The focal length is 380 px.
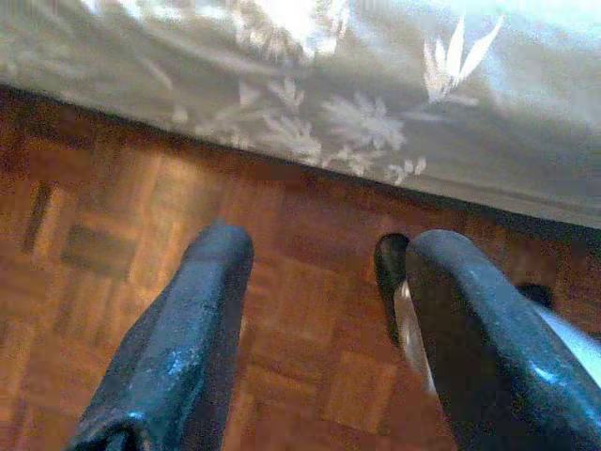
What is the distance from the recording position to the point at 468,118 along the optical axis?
0.931ft

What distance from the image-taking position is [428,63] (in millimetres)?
252

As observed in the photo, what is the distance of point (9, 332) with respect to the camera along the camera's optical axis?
67.5 cm

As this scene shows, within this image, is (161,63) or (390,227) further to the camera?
(390,227)

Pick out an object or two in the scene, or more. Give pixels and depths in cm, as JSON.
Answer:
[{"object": "wood floor", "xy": [103, 215], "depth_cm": 66.7}]

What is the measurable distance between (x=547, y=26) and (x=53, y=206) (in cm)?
74.4

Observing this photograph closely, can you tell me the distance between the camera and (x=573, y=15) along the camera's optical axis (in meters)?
0.231

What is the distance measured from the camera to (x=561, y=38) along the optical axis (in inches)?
9.26

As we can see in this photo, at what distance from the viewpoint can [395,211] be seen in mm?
658

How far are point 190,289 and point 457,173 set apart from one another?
359mm

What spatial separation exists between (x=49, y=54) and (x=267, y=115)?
194 mm

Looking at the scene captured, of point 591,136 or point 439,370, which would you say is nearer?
point 439,370

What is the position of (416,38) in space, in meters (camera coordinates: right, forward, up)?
(0.075, 0.244, 0.121)

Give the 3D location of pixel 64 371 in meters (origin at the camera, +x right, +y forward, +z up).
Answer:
(-0.427, 0.675, -0.264)

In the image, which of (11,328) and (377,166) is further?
(11,328)

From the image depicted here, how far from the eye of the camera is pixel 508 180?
0.357m

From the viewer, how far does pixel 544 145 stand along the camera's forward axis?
11.28 inches

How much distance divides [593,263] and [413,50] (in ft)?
2.019
